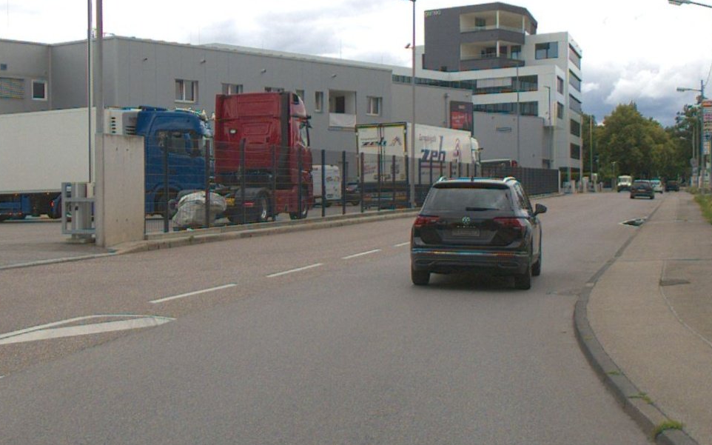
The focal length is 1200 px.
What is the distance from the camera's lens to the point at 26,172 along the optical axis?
4501 cm

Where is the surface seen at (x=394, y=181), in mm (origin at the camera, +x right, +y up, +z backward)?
(1556, 1571, -48519)

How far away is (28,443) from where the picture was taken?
688 cm

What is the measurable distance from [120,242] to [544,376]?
1601 cm

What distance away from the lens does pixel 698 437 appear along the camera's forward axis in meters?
7.15

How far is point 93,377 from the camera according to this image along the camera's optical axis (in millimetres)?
9265

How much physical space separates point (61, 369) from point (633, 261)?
46.7 feet

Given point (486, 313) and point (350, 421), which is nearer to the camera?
point (350, 421)

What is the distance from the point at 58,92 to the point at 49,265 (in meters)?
54.8

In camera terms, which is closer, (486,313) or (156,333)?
(156,333)

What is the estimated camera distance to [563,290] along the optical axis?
58.5 feet

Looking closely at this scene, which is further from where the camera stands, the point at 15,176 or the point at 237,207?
the point at 15,176

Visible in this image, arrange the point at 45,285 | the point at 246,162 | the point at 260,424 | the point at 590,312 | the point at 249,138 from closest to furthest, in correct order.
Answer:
the point at 260,424 → the point at 590,312 → the point at 45,285 → the point at 246,162 → the point at 249,138

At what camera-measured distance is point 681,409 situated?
7.93 metres

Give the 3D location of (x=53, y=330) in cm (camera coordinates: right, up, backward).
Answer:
(-306, -105, -1194)

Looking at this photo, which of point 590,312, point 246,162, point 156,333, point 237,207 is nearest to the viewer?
point 156,333

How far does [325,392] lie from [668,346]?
3.56 m

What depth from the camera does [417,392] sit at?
28.9ft

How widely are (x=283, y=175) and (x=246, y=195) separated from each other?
3104 mm

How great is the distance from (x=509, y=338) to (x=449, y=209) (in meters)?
5.61

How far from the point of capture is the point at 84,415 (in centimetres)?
770

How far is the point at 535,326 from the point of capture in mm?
13124

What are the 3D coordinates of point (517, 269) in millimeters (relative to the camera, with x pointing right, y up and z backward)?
(2307, -637, -17384)
